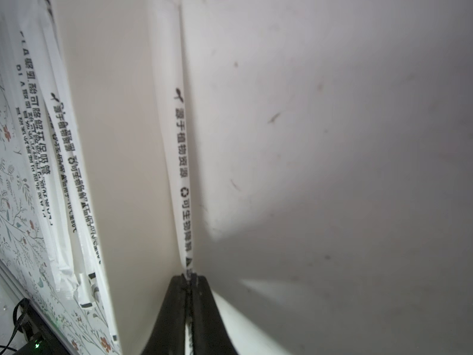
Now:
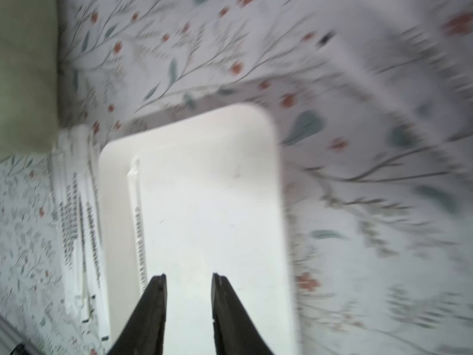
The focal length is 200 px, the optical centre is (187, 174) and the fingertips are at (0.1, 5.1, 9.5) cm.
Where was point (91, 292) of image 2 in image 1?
[88, 267]
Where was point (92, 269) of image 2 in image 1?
[84, 230]
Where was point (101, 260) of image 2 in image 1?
[94, 219]
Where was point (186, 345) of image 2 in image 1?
out of view
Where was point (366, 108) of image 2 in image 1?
out of view
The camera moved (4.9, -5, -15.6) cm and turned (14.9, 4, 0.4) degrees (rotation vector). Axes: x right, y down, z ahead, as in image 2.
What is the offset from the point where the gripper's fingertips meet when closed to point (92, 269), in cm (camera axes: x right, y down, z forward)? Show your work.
In image 1: (84, 230)
Lens distortion: small
With the camera's turn undone = (84, 230) rotated by (-14.9, -4, -0.4) degrees = (52, 297)
Disparity in x = 52 - 92 = -40 px
Pixels from centre = 52 - 187 = -135 px
Depth = (focal length * move right - pixels from centre * move ahead) / disparity = (200 * 4.9 - (-135) * (-15.6)) / (-40) = (980 - 2106) / (-40) = -1126 / (-40) = 28.1 cm
Right of the camera: about -13.5 cm
Down from the camera: about 12.4 cm
Offset = (right, down, depth) - fingertips = (-13.5, 12.4, 28.1) - (0.1, 5.1, 9.5) = (-13.6, 7.3, 18.6) cm
Is that point where the fingertips would close? no
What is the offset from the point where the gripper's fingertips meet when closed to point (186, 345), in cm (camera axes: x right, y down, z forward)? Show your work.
In image 1: out of view, so can't triangulate
Depth: about 21.5 cm
Right of the camera: about -0.2 cm
Down from the camera: about 17.1 cm
Offset = (right, down, depth) - fingertips = (-0.2, 17.1, 21.5) - (0.1, 5.1, 9.5) = (-0.3, 12.0, 12.0) cm
Is that point where the fingertips would close? no
